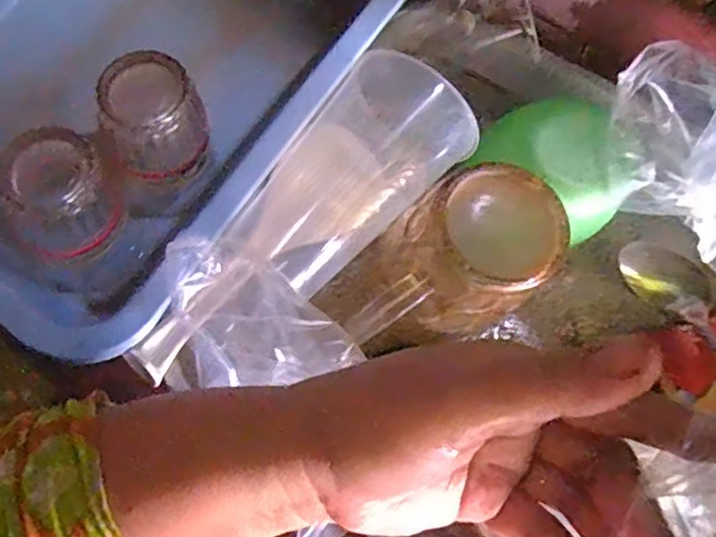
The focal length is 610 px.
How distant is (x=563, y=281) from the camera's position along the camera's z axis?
42.1 centimetres

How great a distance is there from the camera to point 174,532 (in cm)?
23.4

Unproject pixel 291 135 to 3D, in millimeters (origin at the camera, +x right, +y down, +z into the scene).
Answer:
(-40, -79, 354)

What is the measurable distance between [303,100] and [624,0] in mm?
302

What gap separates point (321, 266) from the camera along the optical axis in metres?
0.34

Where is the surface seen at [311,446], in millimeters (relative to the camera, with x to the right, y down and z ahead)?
(-17, 58, 209)

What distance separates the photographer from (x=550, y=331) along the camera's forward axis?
418mm

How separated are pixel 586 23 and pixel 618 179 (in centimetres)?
19.0

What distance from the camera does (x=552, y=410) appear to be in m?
0.19

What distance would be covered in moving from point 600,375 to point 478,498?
8.3cm

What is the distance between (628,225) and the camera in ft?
1.38

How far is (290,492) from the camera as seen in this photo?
21.7 centimetres

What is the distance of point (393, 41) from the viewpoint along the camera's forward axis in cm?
40.6

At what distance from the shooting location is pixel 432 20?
412 mm

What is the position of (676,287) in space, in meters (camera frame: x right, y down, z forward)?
(0.184, 0.008, 0.411)
